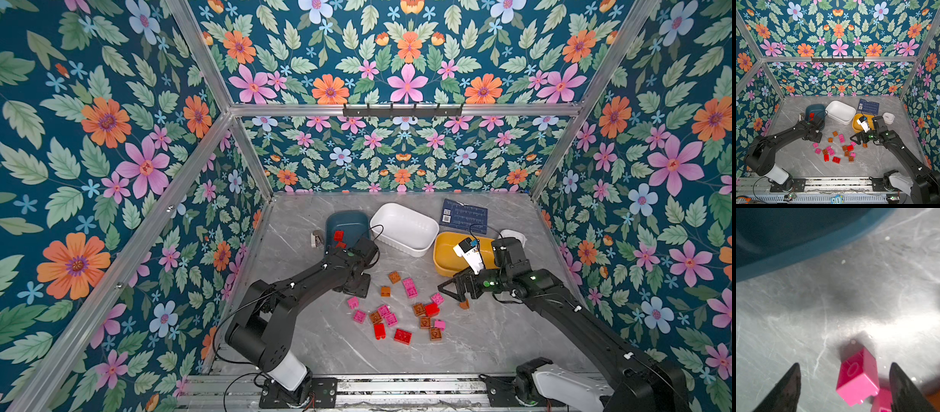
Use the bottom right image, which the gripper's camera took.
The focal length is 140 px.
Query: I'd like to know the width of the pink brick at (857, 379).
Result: Around 4.0 centimeters.
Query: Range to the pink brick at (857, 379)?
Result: Around 11.1 centimeters.
